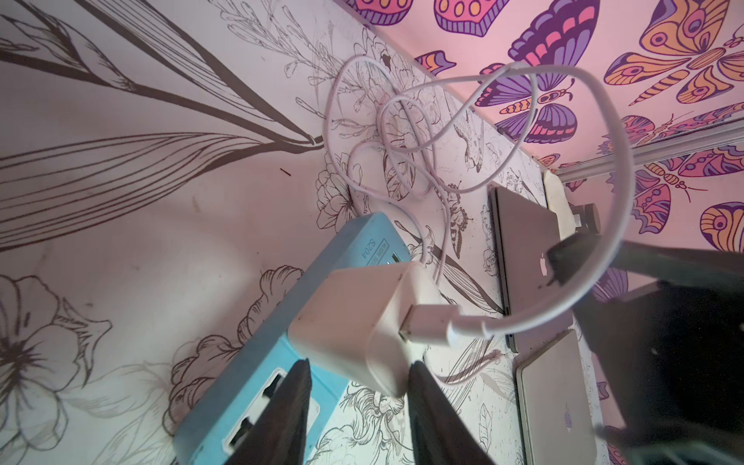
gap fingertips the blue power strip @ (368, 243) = 9 centimeters
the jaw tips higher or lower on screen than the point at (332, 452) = higher
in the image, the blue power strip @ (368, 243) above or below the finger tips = above
